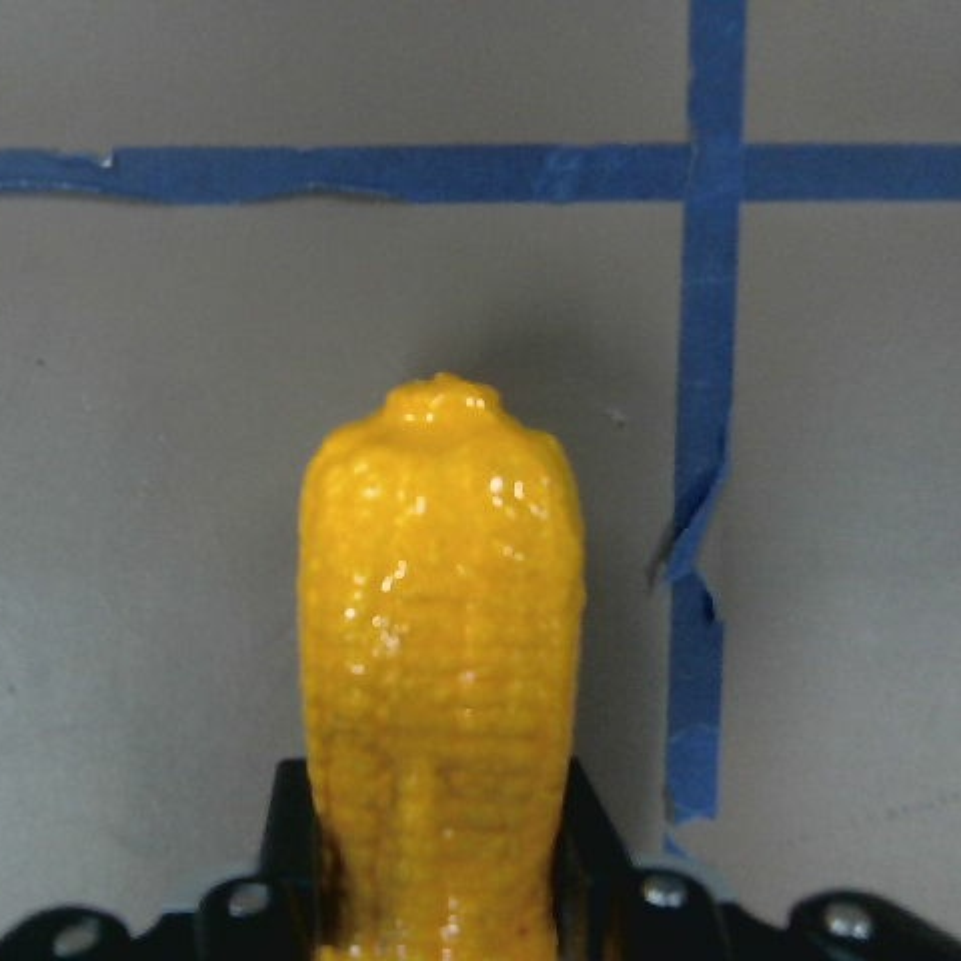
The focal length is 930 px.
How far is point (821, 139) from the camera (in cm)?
15.9
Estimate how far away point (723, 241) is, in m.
0.161
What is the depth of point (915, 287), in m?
0.162
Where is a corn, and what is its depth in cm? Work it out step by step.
Location: (439, 641)
Opposite edges: (301, 667), (579, 667)
Span in pixels = 579 - 301 = 278 px
Real span ≈ 4.1 cm
Depth = focal length × real span / span in pixels = 930 × 4.1 / 278 = 13.7 cm
